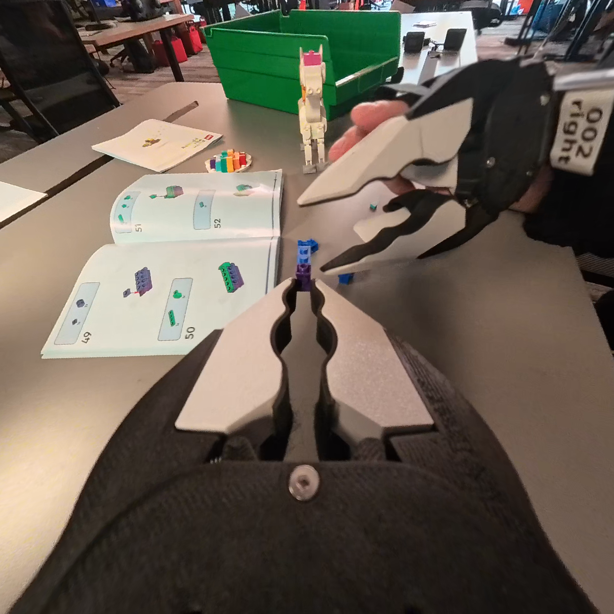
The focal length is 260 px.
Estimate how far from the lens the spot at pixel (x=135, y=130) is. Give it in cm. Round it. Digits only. 45
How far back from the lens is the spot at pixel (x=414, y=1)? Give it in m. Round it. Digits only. 2.68
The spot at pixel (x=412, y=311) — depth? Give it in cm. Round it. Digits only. 20
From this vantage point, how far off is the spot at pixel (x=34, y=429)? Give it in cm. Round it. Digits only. 16
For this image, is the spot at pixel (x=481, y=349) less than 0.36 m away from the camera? Yes
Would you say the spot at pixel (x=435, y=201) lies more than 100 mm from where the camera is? Yes
